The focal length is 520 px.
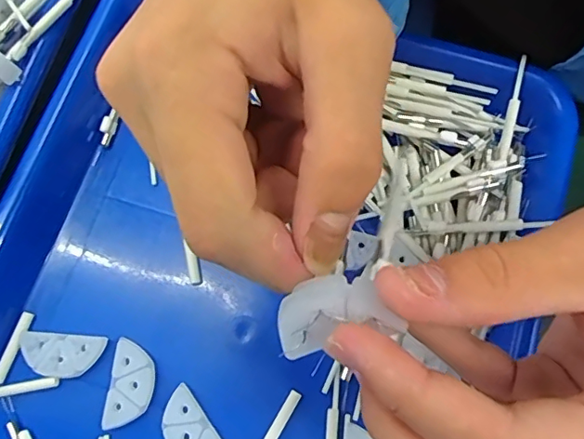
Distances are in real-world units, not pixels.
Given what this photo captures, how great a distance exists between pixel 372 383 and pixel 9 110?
8.74 inches

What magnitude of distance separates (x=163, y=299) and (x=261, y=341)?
0.172 ft

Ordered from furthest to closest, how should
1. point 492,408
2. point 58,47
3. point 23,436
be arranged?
point 58,47 > point 23,436 > point 492,408

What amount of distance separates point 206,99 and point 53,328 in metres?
0.176

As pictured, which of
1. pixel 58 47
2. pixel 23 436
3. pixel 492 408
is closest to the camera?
pixel 492 408

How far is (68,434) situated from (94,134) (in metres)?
0.150

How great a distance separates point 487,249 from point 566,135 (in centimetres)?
15.0

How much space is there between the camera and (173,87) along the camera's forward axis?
0.410ft

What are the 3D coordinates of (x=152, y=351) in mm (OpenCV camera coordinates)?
(-66, 62, 246)

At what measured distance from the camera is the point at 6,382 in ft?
0.808

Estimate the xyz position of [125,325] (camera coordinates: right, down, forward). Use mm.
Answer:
(-80, 51, 252)

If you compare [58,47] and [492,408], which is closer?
[492,408]

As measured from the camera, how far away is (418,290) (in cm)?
12.0

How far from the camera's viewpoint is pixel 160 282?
259mm

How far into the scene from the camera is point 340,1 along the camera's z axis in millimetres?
138

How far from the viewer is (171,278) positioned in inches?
10.19

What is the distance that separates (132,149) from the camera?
0.278m

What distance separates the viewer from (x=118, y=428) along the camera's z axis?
0.238m

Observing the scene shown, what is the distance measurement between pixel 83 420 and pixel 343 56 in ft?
0.666

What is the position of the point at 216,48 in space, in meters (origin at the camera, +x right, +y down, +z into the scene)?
(-0.018, -0.042, 0.128)

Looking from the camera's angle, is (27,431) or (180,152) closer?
(180,152)

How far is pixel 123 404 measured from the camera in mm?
239

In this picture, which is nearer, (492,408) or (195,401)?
(492,408)
